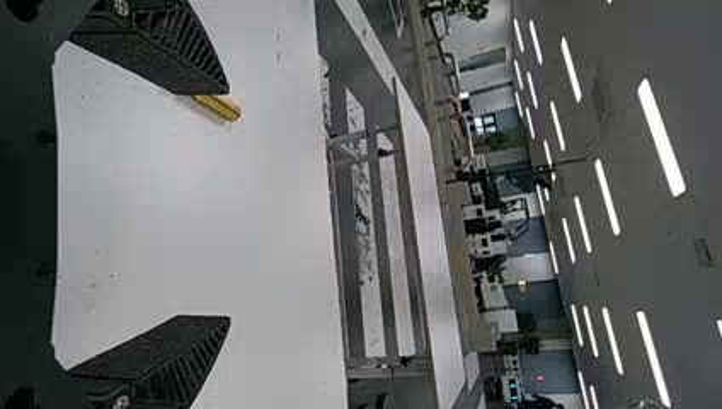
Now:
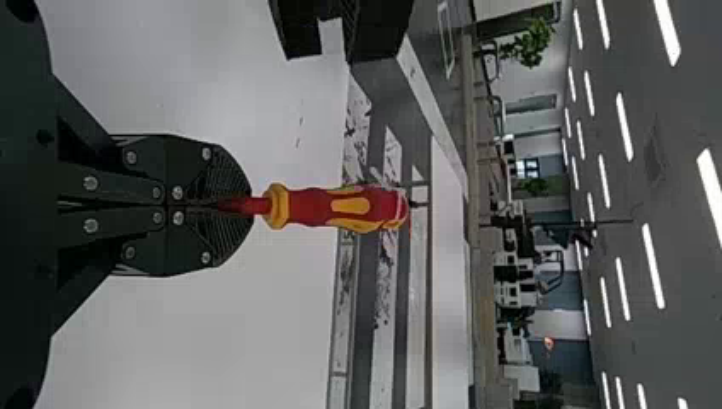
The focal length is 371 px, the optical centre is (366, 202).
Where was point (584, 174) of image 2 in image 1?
[539, 122]
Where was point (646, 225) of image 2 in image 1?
[598, 160]
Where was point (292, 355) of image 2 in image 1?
[303, 250]
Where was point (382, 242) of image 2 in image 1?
[356, 202]
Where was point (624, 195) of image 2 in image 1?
[576, 135]
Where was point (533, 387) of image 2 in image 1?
[512, 328]
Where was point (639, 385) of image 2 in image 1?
[604, 309]
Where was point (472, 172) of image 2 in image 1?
[434, 131]
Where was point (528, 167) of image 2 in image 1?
[486, 123]
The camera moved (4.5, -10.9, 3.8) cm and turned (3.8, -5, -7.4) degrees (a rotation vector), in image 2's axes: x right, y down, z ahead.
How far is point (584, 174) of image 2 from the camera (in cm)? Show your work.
In image 1: (539, 122)
Lens distortion: small
Without the rotation = (539, 122) rotated by (-3.8, 5, 7.4) degrees = (586, 170)
Shift in y = 170 − 174 = -4 px, too small to triangulate
Estimated depth ≈ 1002.2 cm
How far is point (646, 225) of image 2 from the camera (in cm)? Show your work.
In image 1: (598, 160)
Lens distortion: small
Without the rotation = (598, 160) rotated by (-3.8, 5, 7.4) degrees = (647, 217)
Shift in y = 217 − 225 = -8 px, too small to triangulate
Estimated depth ≈ 565.3 cm
